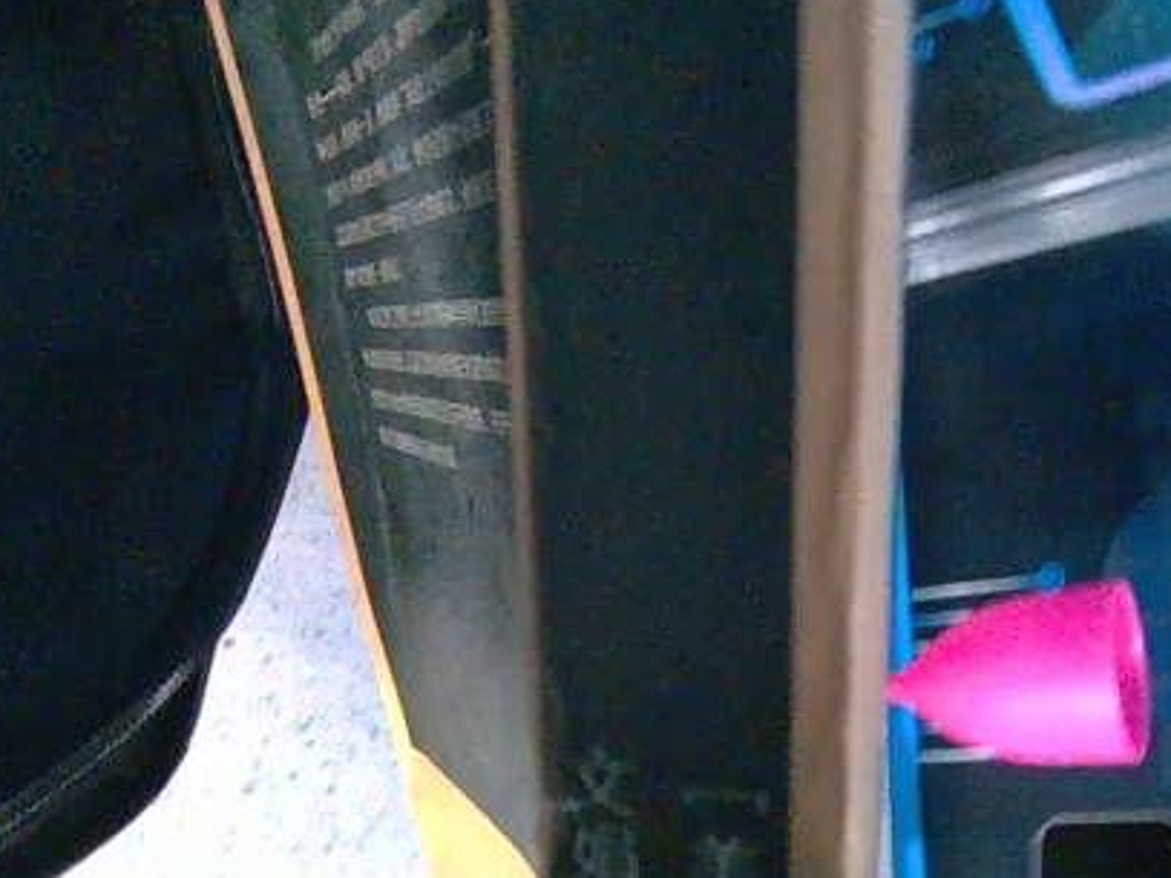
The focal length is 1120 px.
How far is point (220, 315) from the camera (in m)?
0.242
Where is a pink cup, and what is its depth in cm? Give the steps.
Location: (1037, 680)
Opposite edges: (1018, 597), (1018, 764)
Span in pixels = 764 - 597 = 167 px
Actual span: about 7.9 cm
Depth = focal length * actual span / span in pixels = 1120 * 7.9 / 167 = 53.0 cm
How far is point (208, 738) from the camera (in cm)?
29.0
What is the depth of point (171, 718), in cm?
20.0
